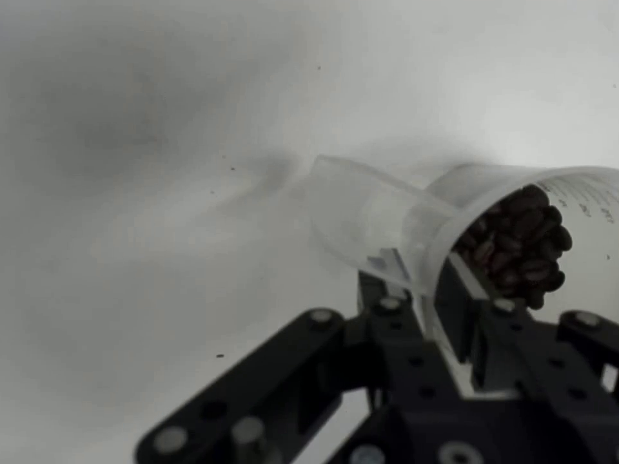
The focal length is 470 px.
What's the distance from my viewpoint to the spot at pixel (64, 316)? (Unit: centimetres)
Approximately 22.5 cm.

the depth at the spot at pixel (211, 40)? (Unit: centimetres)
Approximately 20.2 cm.

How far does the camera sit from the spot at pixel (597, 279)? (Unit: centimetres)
Approximately 20.1 cm.

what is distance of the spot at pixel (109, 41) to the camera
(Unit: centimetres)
Approximately 20.3 cm.

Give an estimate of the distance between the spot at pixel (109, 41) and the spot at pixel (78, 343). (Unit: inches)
Approximately 5.4 in.

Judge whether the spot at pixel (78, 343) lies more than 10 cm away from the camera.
Yes.

